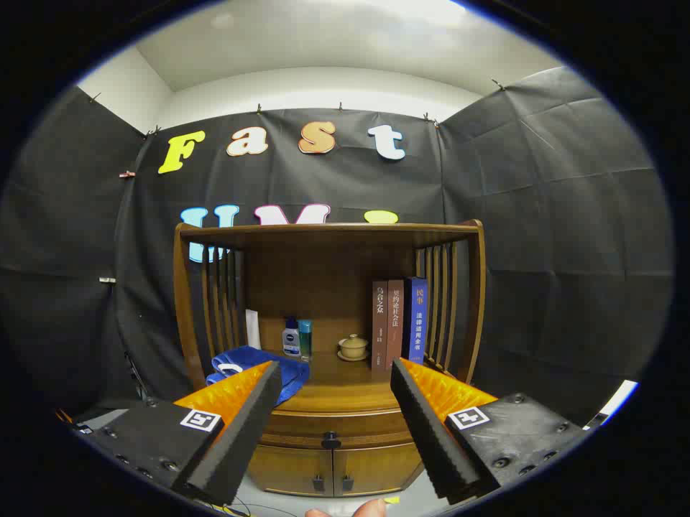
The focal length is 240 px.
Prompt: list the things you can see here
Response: A wooden cabinet, three thick books, a small lidded cup, two bottles, a blue cloth, colorful letters on black sheeting, and two gripper jaws.

Prompt: Pixel x=405, y=209 is how far from pixel x=500, y=233? Report lengths in millimetres. A rough figure will do.
Response: 470

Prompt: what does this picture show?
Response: A fisheye view from a gripper facing a wooden cabinet with books and small items on it, against a black-draped wall with colorful letters.

